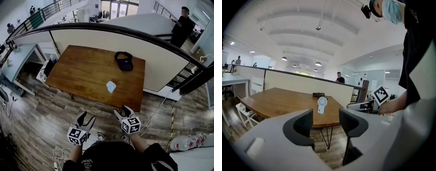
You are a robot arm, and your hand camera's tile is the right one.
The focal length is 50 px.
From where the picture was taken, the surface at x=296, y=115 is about 3 inches away.
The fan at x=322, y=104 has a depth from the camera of 14 inches.
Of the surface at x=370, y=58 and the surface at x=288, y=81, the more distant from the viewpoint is the surface at x=370, y=58.
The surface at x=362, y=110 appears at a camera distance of 7 inches.
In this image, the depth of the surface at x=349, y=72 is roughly 161 inches.
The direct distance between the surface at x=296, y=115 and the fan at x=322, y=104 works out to 12 inches.
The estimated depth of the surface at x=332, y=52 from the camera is 151 inches.
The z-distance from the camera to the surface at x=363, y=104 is 7 inches.
